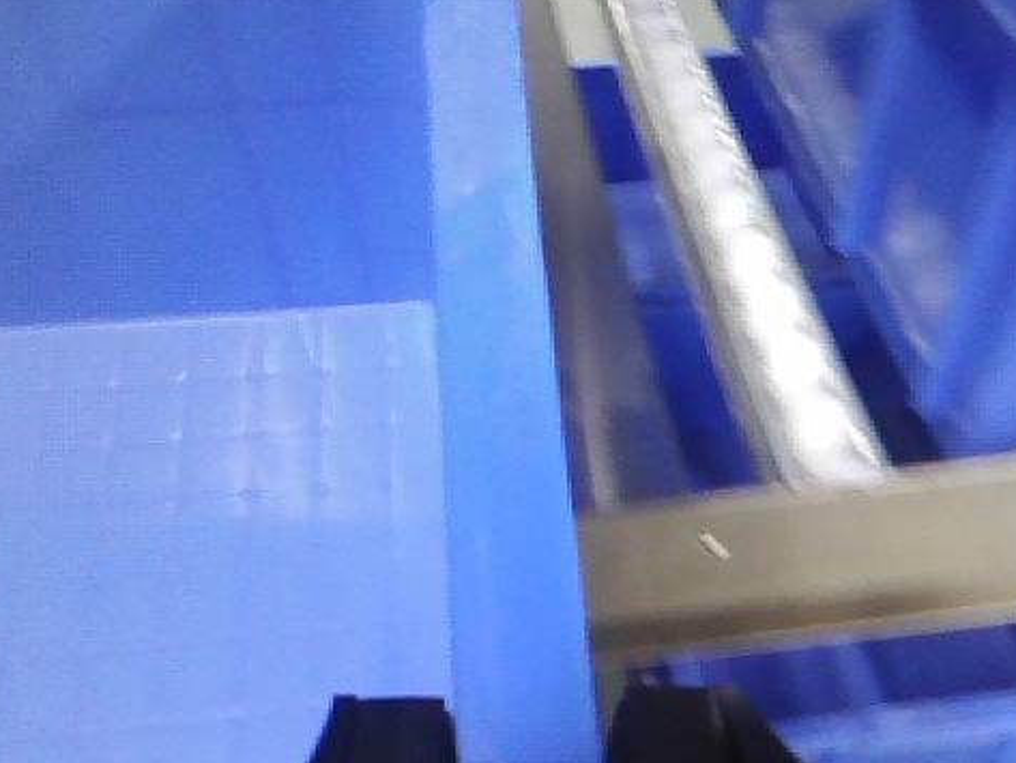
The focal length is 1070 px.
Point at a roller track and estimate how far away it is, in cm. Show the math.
Pixel: (742, 271)
Edges: (684, 260), (775, 218)
Span in pixels = √((775 - 684)² + (260 - 218)²) = 100 px
Real span ≈ 4.6 cm
Distance from the camera = focal length · real span / span in pixels = 1070 · 4.6 / 100 = 49.2 cm
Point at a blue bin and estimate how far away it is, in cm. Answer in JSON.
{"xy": [121, 637], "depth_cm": 28.7}
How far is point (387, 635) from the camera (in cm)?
28.4
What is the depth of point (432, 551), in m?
0.30
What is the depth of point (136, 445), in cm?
31.5
